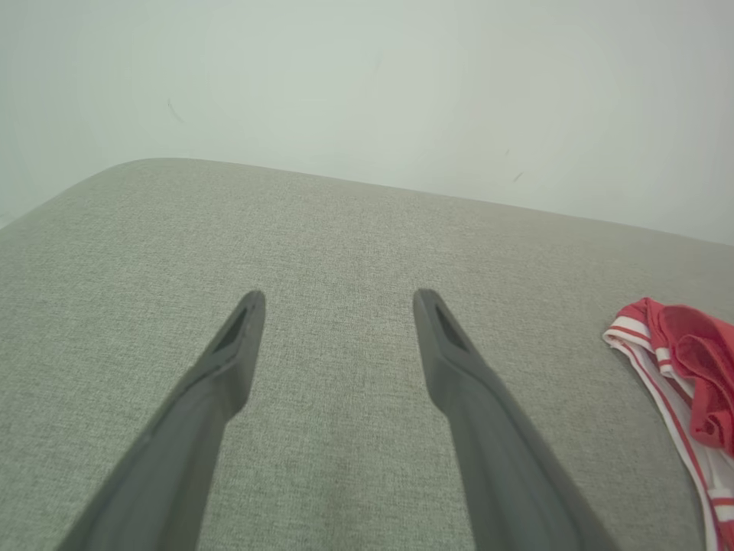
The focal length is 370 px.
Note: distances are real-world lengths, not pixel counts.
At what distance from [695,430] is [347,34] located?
57.3 cm

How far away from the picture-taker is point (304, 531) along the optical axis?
0.485 feet

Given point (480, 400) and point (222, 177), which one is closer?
point (480, 400)

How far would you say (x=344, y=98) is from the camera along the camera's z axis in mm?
570

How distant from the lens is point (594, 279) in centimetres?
32.9

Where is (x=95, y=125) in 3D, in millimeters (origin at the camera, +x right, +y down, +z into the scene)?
(-448, -251, 572)

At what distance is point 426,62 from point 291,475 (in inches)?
22.39

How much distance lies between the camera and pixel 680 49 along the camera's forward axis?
54.2cm

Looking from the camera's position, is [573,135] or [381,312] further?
[573,135]

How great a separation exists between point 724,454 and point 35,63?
88.7 centimetres

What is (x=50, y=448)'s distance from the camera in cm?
15.0

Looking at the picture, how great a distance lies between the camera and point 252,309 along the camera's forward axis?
9.7 cm

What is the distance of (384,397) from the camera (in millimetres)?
200

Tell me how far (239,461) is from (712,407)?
0.249m

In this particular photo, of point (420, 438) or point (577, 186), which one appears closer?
point (420, 438)

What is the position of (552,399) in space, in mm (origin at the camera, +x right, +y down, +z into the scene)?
(107, 71, 218)

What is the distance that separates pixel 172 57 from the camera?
20.87 inches
